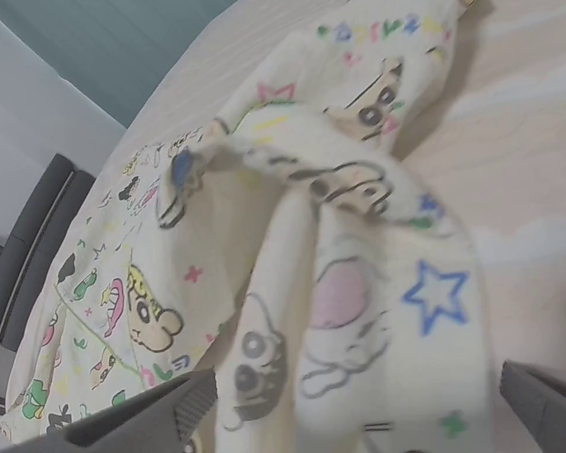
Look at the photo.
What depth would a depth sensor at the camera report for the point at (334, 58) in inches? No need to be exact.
5 in
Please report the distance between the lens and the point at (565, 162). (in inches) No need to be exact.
3 in
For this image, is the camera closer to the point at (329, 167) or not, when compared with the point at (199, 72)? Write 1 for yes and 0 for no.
1
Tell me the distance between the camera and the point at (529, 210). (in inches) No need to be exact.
3 in
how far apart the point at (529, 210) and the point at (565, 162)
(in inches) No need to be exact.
1 in
